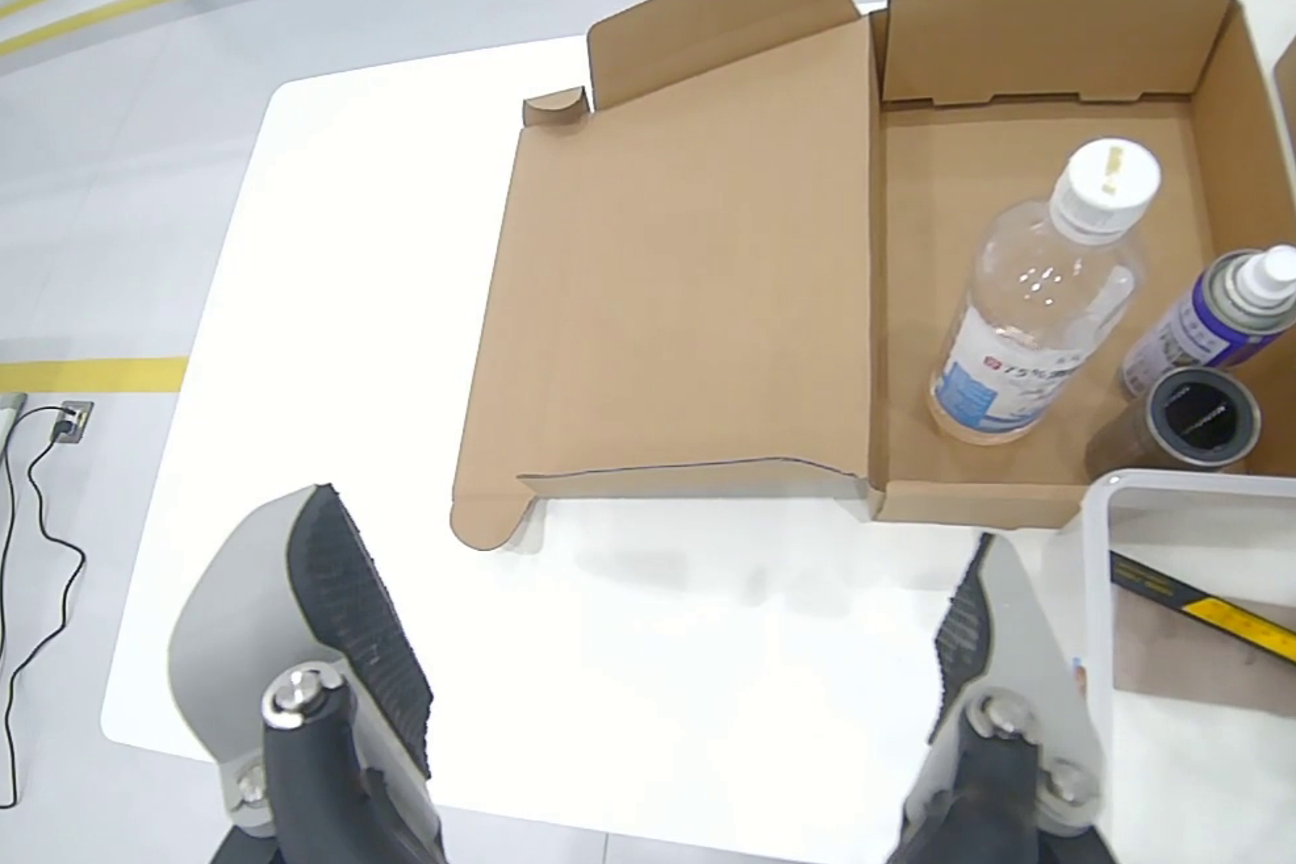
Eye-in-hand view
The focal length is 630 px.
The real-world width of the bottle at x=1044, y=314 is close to 0.063 meters.
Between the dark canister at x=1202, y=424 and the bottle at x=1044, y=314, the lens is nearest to the bottle.
